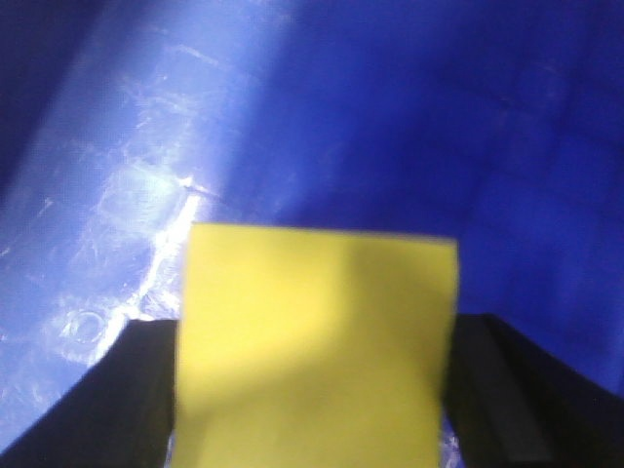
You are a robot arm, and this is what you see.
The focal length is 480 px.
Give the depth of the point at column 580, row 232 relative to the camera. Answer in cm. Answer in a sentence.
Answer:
I'd estimate 21.6cm.
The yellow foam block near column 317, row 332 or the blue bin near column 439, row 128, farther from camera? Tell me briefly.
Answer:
The blue bin.
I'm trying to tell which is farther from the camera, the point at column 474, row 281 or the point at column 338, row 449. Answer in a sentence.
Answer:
The point at column 474, row 281 is the farther one.
